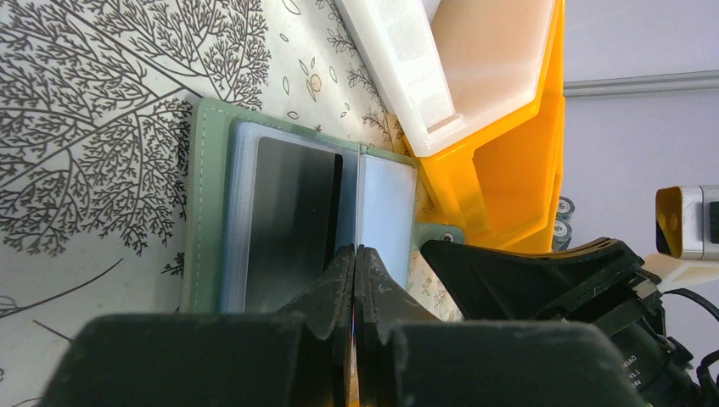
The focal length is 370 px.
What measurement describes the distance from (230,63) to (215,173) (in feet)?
0.128

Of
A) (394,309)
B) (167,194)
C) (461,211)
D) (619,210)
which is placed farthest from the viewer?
(619,210)

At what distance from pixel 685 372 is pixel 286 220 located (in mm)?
231

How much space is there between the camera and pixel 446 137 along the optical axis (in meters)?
0.193

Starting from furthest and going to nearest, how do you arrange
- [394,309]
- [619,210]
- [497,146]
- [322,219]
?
[619,210], [497,146], [322,219], [394,309]

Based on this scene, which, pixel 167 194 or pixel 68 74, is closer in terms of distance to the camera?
pixel 68 74

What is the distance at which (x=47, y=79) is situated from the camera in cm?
8.5

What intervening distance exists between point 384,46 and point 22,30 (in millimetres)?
112

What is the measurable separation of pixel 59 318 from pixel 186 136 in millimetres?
59

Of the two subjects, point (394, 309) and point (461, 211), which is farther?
point (461, 211)

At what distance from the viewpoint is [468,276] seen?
0.239 m

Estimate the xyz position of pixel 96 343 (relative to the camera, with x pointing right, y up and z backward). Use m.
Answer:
(-0.023, -0.012, -0.031)

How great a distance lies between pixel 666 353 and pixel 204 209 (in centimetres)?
24.6

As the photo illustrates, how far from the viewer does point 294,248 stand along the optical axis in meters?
0.150

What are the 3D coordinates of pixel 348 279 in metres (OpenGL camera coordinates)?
(-0.003, -0.021, -0.101)

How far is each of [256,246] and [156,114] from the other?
54mm

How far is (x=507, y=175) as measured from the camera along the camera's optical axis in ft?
0.997

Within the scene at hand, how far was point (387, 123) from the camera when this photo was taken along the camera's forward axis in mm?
223

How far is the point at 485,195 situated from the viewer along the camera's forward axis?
303mm

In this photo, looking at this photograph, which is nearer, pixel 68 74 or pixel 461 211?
pixel 68 74

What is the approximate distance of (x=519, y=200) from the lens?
11.31 inches

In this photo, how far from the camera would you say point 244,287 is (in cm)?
13.1

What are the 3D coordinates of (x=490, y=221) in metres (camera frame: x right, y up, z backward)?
(0.103, -0.014, -0.287)
